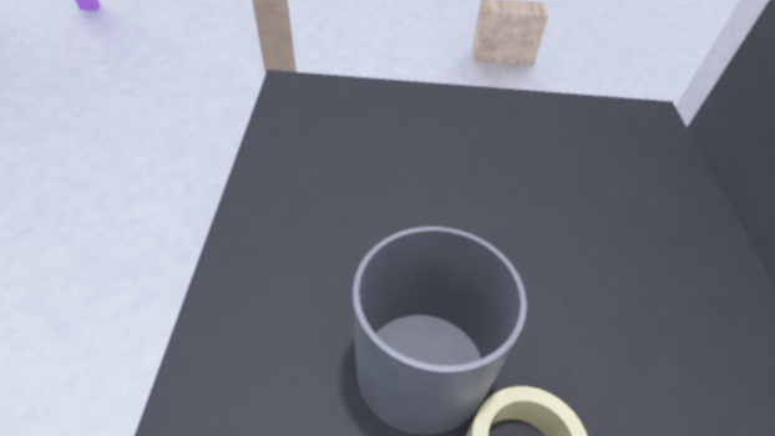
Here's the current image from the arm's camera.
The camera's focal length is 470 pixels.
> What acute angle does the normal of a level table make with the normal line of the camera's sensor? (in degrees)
43
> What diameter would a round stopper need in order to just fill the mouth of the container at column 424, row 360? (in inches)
5.1
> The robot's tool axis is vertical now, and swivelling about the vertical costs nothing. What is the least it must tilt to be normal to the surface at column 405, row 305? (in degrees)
89
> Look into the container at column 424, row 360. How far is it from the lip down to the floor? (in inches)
5.5
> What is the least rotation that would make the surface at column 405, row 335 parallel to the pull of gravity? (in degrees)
90
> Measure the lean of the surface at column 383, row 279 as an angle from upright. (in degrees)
0
